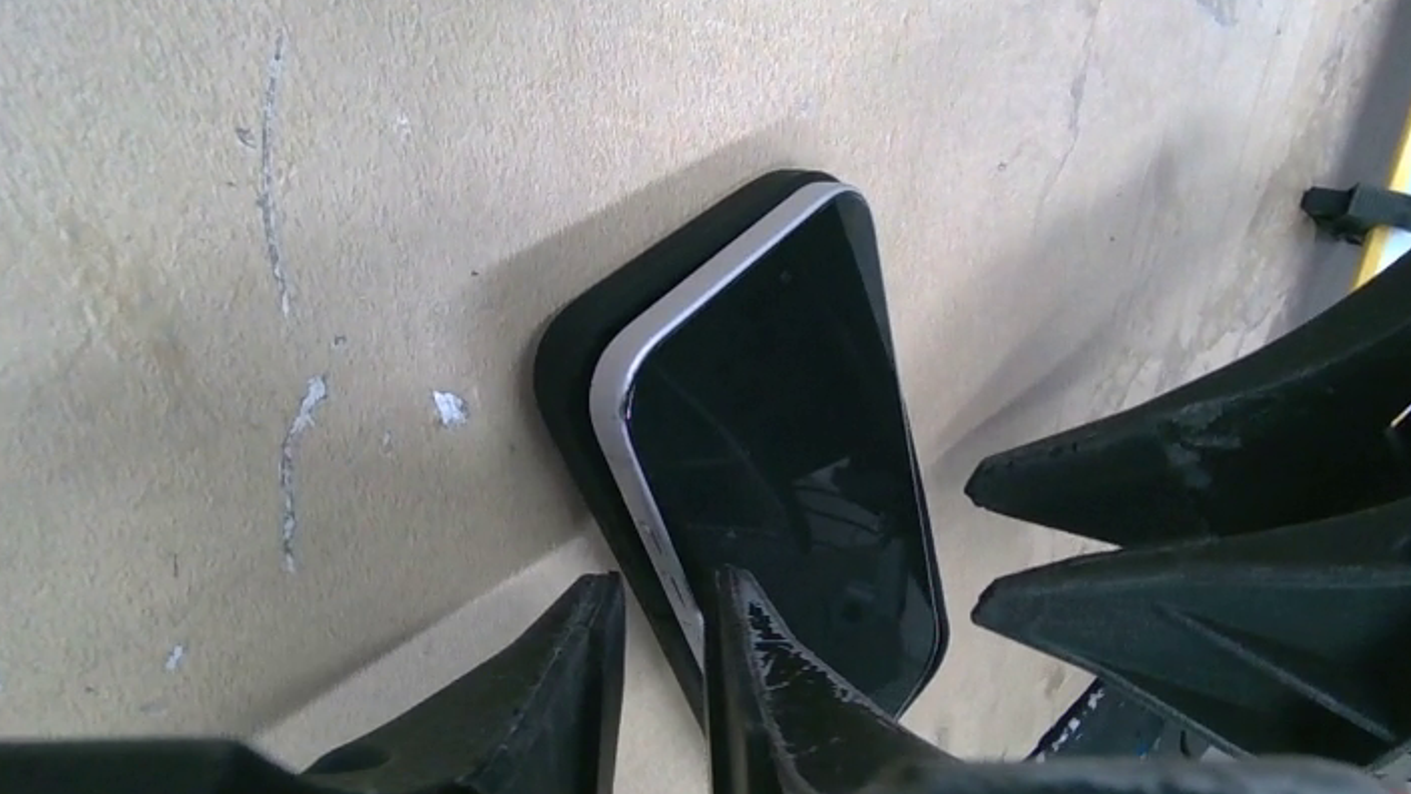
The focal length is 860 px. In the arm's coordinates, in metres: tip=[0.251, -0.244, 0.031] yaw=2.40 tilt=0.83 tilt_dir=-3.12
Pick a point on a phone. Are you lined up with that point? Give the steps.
Phone: at (782, 416)
Spot straight below the gripper: (592, 543)
Gap right in the image ≈ 0.032 m
Gap up in the image ≈ 0.024 m
Image right, in the arm's axes = (cos(yaw), sin(yaw)) = (cos(2.40), sin(2.40)) = (-0.737, 0.675)
Image up, in the arm's axes = (-sin(yaw), cos(yaw)) = (-0.675, -0.737)
Move = gap right × image right + gap up × image up = 0.032 × (-0.737, 0.675) + 0.024 × (-0.675, -0.737) = (-0.040, 0.004) m
New position = tip + move = (0.251, -0.244) + (-0.040, 0.004) = (0.211, -0.240) m
Distance to move = √((-0.040)² + 0.004²) = 0.040 m
Lined up (within 0.02 m)? 0.040 ≥ 0.02, so no
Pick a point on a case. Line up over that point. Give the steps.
Case: at (568, 375)
Spot straight below the gripper: (592, 543)
Gap right in the image ≈ -0.010 m
Gap up in the image ≈ 0.037 m
Image right, in the arm's axes = (cos(yaw), sin(yaw)) = (cos(2.40), sin(2.40)) = (-0.737, 0.675)
Image up, in the arm's axes = (-sin(yaw), cos(yaw)) = (-0.675, -0.737)
Move = gap right × image right + gap up × image up = -0.010 × (-0.737, 0.675) + 0.037 × (-0.675, -0.737) = (-0.018, -0.034) m
New position = tip + move = (0.251, -0.244) + (-0.018, -0.034) = (0.233, -0.278) m
Distance to move = √((-0.018)² + (-0.034)²) = 0.038 m
Already lined up (within 0.02 m)? 0.038 ≥ 0.02, so no
